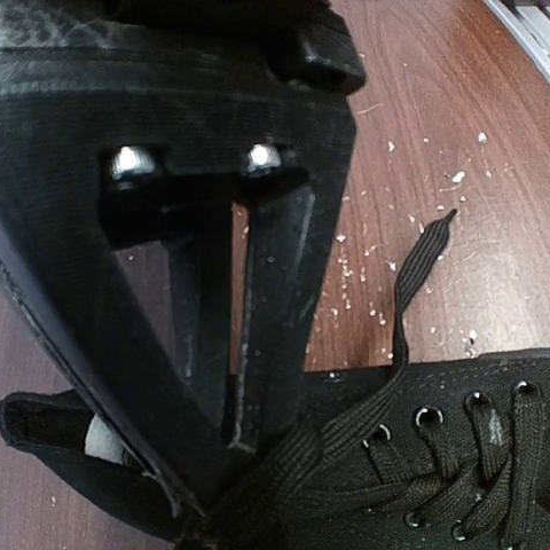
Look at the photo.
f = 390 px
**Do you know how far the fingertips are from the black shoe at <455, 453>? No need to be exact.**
about 62 mm

